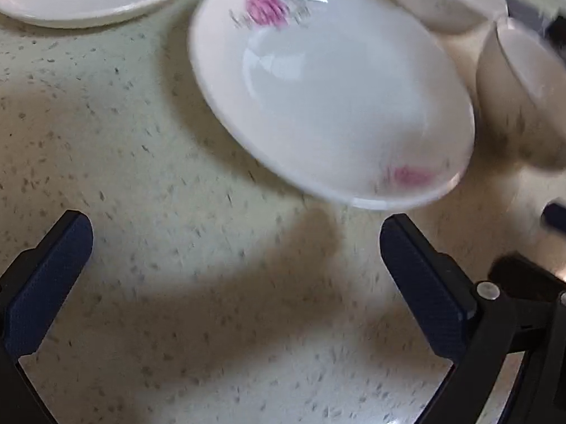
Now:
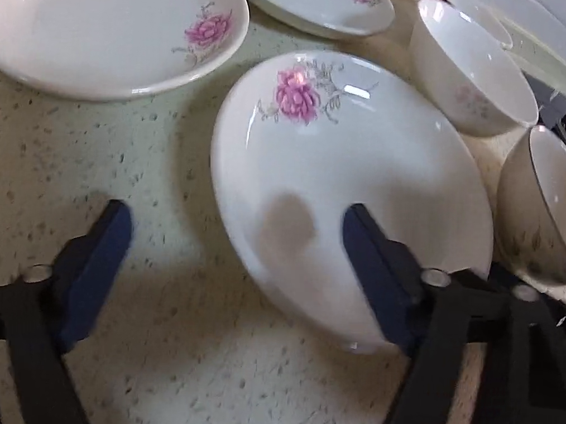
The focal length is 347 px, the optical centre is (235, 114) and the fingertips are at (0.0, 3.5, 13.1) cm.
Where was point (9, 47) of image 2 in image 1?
[11, 1]
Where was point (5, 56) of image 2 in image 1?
[9, 6]
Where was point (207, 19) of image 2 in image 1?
out of view
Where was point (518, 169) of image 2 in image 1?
[492, 60]
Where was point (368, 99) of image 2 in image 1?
[333, 5]
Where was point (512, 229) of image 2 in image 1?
[496, 117]
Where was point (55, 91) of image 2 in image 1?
[55, 24]
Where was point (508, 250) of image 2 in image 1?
[496, 141]
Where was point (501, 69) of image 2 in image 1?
out of view
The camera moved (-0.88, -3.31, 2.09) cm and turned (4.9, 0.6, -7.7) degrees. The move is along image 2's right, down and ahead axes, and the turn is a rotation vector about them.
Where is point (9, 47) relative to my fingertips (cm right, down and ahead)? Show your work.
In image 1: (11, 1)
Lens distortion: too large to triangulate
Estimated depth ≈ 15.2 cm
Right of the camera ≈ -11.9 cm
Down from the camera ≈ -3.5 cm
Offset = (right, down, depth) − fingertips = (-11.9, -3.5, 15.2) − (0.0, 3.5, 13.1) = (-11.9, -7.0, 2.1) cm
Between the fingers? no
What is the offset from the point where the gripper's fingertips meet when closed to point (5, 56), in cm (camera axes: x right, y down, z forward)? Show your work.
In image 1: (9, 6)
Lens distortion: too large to triangulate
Estimated depth ≈ 13.9 cm
Right of the camera ≈ -11.1 cm
Down from the camera ≈ -2.8 cm
Offset = (right, down, depth) − fingertips = (-11.1, -2.8, 13.9) − (0.0, 3.5, 13.1) = (-11.1, -6.3, 0.8) cm
Between the fingers? no
